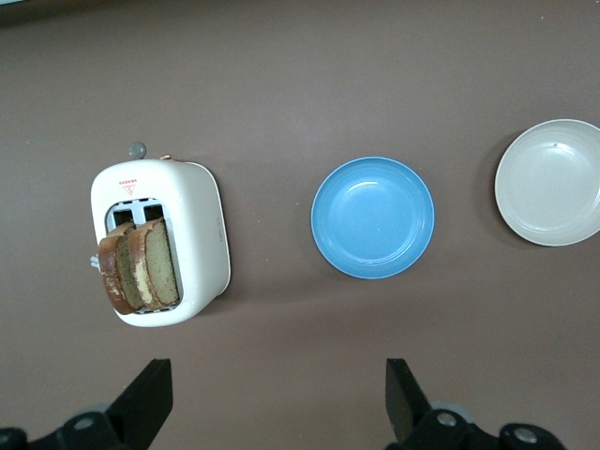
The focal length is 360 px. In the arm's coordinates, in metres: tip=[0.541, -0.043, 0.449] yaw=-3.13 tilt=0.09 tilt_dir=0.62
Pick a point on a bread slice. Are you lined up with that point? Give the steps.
Bread slice: pixel (153, 271)
Where the gripper would land: (315, 230)
Gap right in the picture ≈ -0.184 m
Gap up in the picture ≈ -0.019 m
Picture right, in the arm's axes = (cos(yaw), sin(yaw)) = (cos(-3.13), sin(-3.13)) = (-1.000, -0.012)
Picture up, in the arm's axes = (-sin(yaw), cos(yaw)) = (0.012, -1.000)
Move = gap right * picture right + gap up * picture up = -0.184 * (-1.000, -0.012) + (-0.019) * (0.012, -1.000) = (0.184, 0.021) m
New position = tip + move = (0.541, -0.043) + (0.184, 0.021) = (0.725, -0.022) m
Length of the move = sqrt(0.184^2 + 0.021^2) = 0.185 m
Lined up (within 0.02 m)? 0.185 >= 0.02, so no
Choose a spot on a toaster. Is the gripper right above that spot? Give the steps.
Toaster: pixel (138, 191)
Where the gripper would land: (315, 230)
Gap right in the picture ≈ -0.220 m
Gap up in the picture ≈ 0.073 m
Picture right, in the arm's axes = (cos(yaw), sin(yaw)) = (cos(-3.13), sin(-3.13)) = (-1.000, -0.012)
Picture up, in the arm's axes = (-sin(yaw), cos(yaw)) = (0.012, -1.000)
Move = gap right * picture right + gap up * picture up = -0.220 * (-1.000, -0.012) + 0.073 * (0.012, -1.000) = (0.221, -0.070) m
New position = tip + move = (0.541, -0.043) + (0.221, -0.070) = (0.762, -0.113) m
Length of the move = sqrt(0.221^2 + (-0.070)^2) = 0.232 m
Lined up (within 0.02 m)? 0.232 >= 0.02, so no
